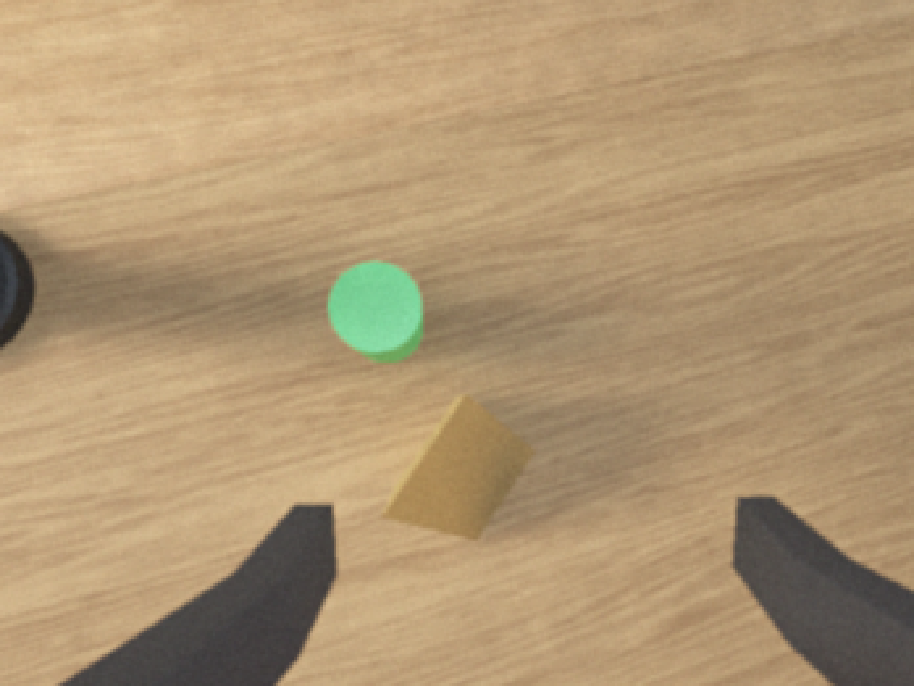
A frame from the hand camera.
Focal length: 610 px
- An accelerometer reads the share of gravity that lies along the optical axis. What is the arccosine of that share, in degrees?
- 6 deg.
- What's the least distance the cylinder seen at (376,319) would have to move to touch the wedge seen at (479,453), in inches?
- 1.6 in.
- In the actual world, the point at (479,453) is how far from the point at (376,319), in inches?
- 3.6 in.
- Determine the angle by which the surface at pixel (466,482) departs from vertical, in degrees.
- 30 deg.
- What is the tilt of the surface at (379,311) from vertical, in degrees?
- 90 deg.
